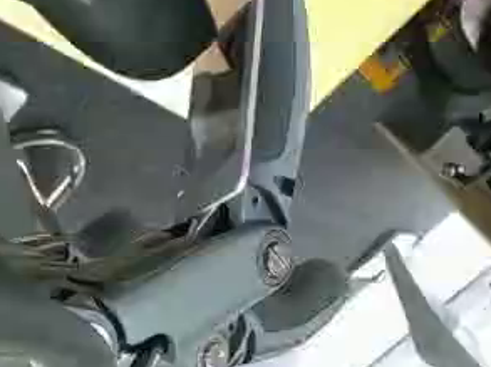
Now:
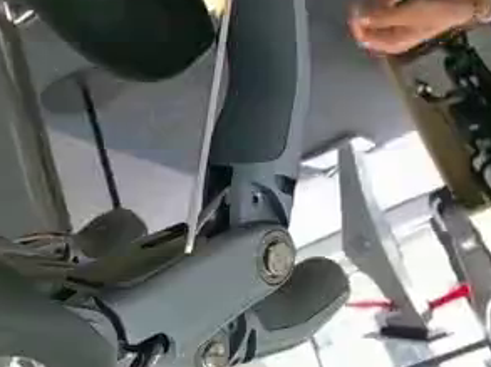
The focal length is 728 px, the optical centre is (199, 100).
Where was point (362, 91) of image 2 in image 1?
[394, 190]
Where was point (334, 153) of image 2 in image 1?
[380, 256]
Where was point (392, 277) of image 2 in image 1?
out of view
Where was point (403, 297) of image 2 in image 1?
out of view
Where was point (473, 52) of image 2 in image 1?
out of view
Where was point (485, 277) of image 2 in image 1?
out of view
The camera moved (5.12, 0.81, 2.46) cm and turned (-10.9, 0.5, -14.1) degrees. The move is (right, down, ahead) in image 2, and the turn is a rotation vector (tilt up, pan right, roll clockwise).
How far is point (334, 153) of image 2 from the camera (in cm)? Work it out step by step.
Match in image 1: (380, 256)
Lens distortion: small
Without the rotation = (380, 256) rotated by (10.9, -0.5, 14.1) degrees = (343, 154)
Shift in x = 343 - 334 = 9 px, too small to triangulate
Depth ≈ 379.3 cm
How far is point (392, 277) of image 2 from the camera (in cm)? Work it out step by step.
Match in image 1: out of view, so can't triangulate
Depth ≈ 329.8 cm
